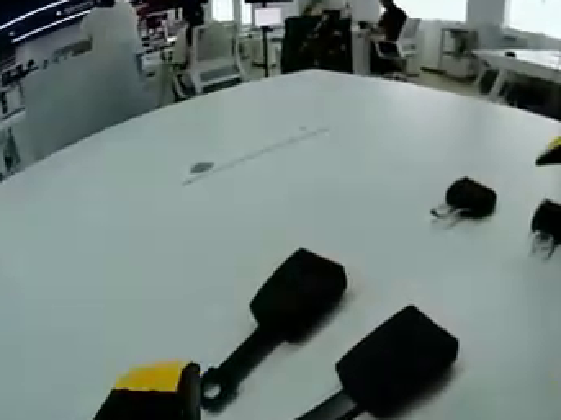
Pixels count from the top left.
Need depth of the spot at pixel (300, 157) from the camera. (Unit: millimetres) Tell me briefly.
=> From the lens, the spot at pixel (300, 157) is about 523 mm away.
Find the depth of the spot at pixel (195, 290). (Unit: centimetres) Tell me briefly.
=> Looking through the camera, the spot at pixel (195, 290) is about 31.6 cm away.
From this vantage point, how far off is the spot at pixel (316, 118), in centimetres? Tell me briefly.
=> The spot at pixel (316, 118) has a depth from the camera of 67.6 cm.
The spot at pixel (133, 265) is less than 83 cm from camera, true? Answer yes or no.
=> yes
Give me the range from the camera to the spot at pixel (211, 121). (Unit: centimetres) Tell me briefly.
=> Looking through the camera, the spot at pixel (211, 121) is about 75.2 cm away.
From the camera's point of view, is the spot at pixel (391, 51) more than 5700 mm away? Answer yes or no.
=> no
